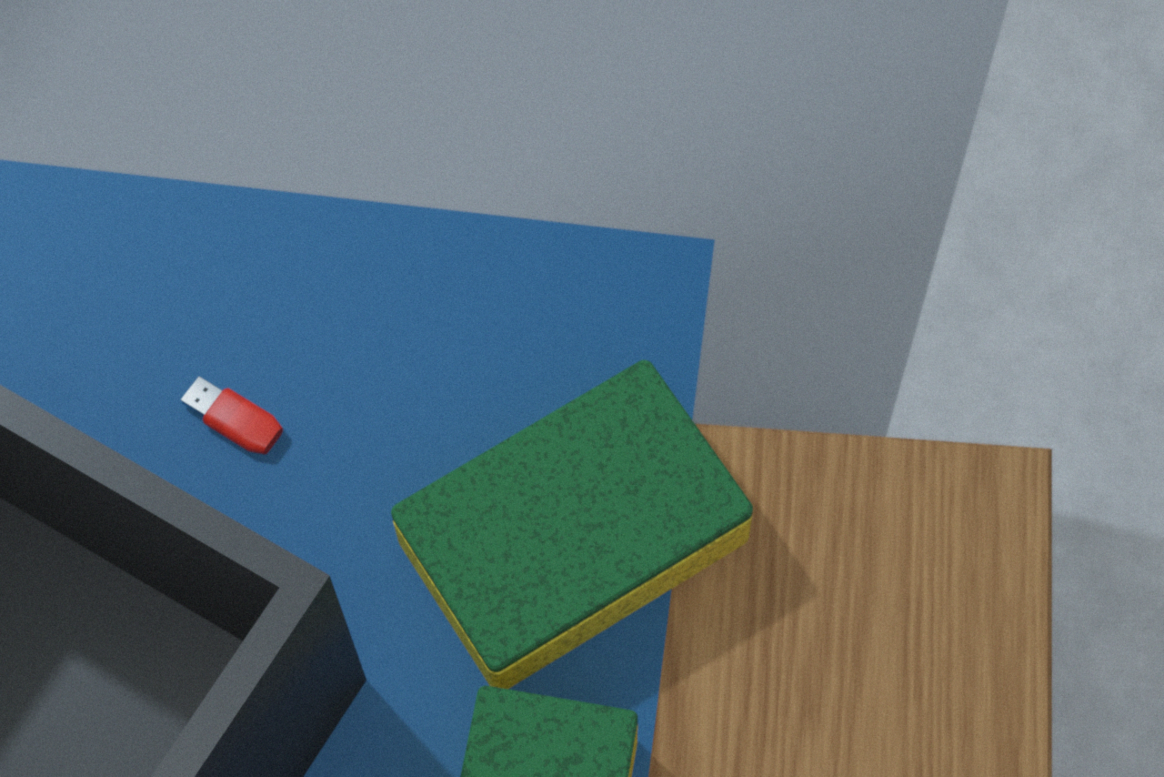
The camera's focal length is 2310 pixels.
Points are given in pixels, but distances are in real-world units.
the spot at (298, 652) / the spot at (253, 774) distance = 5.2 cm
camera depth of the spot at (8, 408) = 77.1 cm
the plug located at (234, 417)–the sponge located at (572, 524) distance = 14.4 cm
